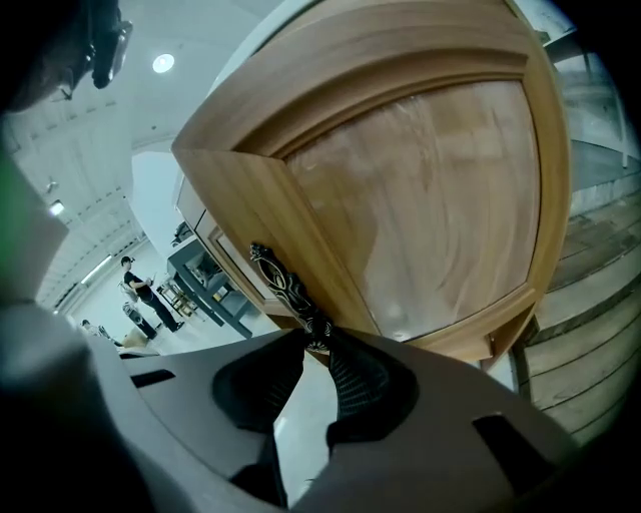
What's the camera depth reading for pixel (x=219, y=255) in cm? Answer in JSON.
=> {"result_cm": 30.6}
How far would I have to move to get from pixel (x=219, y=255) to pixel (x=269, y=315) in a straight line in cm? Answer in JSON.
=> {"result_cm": 20.9}
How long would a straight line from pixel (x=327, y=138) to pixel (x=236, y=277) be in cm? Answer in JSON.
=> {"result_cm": 33.4}
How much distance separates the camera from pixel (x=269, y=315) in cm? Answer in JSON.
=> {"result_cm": 39.7}
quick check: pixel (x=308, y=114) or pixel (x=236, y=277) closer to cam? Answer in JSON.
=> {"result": "pixel (x=308, y=114)"}
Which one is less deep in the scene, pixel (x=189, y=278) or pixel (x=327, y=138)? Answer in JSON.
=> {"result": "pixel (x=327, y=138)"}
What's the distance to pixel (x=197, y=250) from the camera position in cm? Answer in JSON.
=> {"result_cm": 81.4}
